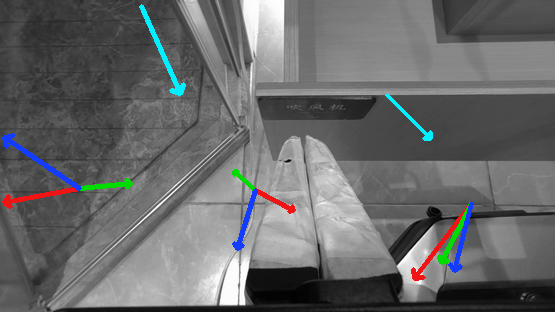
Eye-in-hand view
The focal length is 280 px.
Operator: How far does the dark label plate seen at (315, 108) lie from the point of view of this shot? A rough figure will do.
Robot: 264 mm
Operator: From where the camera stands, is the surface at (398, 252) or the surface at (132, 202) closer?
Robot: The surface at (398, 252)
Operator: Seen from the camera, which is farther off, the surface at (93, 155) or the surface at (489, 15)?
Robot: The surface at (93, 155)
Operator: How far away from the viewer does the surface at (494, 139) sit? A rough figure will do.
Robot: 326 mm
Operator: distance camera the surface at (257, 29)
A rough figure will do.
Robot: 727 mm
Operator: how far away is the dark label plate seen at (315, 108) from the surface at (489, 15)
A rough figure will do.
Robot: 349 mm
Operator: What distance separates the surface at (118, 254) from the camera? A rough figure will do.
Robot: 586 mm
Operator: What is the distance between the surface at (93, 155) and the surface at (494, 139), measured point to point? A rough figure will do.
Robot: 740 mm
